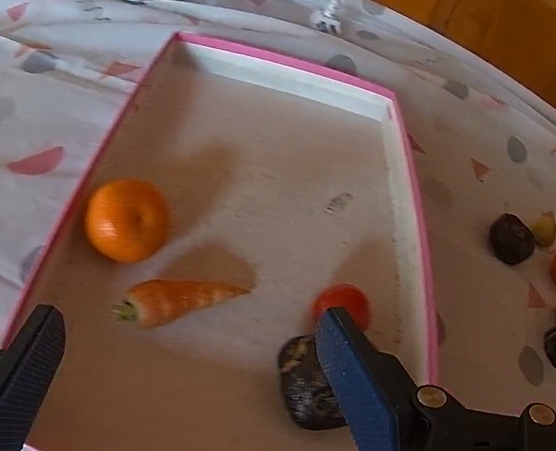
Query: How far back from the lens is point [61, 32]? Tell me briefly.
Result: Looks like 30.6cm.
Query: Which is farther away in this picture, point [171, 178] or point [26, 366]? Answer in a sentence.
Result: That would be point [171, 178].
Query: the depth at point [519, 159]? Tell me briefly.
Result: Approximately 39.9cm.
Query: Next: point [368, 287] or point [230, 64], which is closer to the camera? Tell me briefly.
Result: Going with point [368, 287].
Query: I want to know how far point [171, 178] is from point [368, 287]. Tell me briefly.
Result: Straight line: 13.2cm.
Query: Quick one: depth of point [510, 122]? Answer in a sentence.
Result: I'd estimate 40.2cm.
